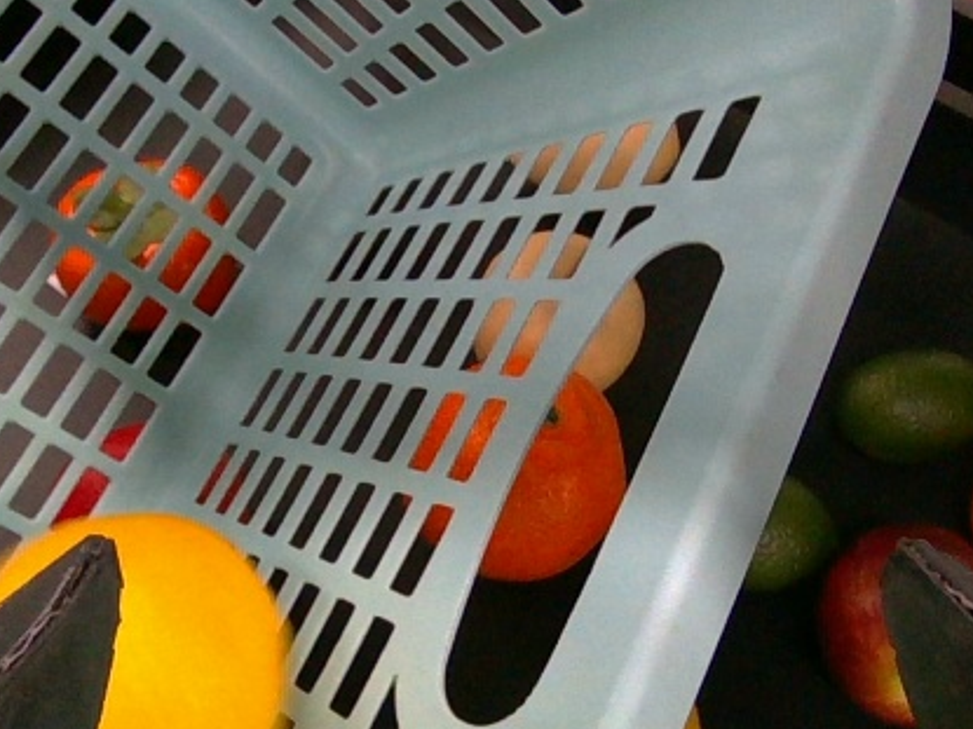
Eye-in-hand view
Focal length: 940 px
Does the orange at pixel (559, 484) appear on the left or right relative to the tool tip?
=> right
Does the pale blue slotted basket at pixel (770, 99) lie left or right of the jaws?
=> right
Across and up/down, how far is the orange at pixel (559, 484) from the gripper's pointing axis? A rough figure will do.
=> 5 centimetres right, 16 centimetres down
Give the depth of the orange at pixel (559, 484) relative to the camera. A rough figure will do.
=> approx. 38 centimetres
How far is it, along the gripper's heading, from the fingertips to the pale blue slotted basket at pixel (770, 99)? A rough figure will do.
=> approx. 14 centimetres
